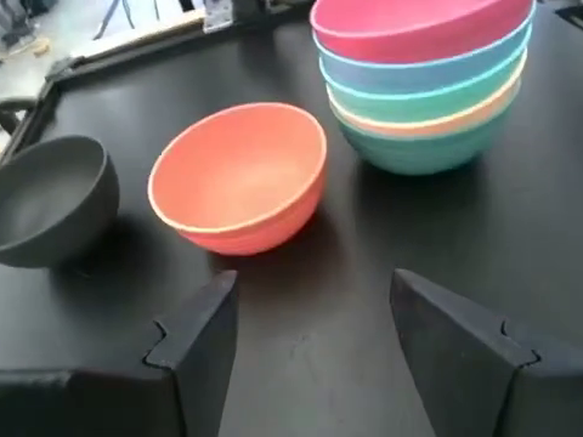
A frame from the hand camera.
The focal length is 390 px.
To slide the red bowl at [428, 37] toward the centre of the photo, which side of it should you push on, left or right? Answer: Right.
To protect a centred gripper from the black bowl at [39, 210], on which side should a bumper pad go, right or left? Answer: Left.
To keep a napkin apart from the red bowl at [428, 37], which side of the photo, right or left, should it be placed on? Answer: Left.
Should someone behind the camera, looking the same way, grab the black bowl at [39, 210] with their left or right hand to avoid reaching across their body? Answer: Left.
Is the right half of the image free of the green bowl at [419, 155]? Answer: No.
